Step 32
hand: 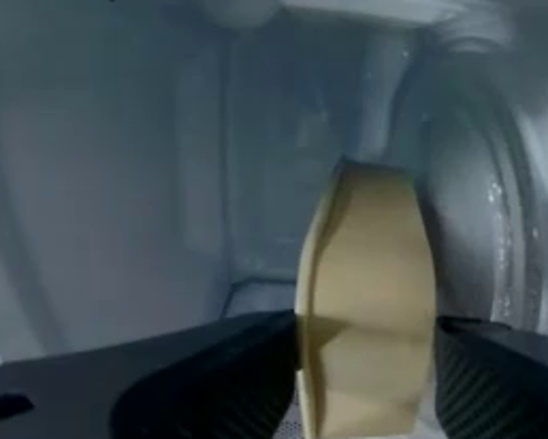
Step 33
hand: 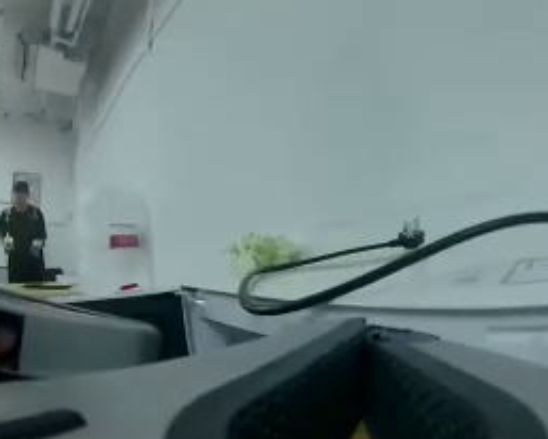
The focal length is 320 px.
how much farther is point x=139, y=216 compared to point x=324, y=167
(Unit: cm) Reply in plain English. Something like 105.0 cm.
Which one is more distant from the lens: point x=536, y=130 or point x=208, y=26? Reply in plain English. Point x=208, y=26 is more distant.
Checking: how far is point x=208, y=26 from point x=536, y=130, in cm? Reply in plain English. Roughly 118.4 cm in a straight line.
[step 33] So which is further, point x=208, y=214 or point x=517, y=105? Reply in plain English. Point x=208, y=214.
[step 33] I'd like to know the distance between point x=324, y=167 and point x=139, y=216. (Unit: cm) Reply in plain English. It comes to 131.3 cm.
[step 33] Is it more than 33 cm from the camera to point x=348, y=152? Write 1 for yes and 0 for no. 1
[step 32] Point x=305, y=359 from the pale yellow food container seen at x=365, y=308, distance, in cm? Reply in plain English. Looks like 2.7 cm.
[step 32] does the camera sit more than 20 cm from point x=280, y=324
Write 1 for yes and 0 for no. 0
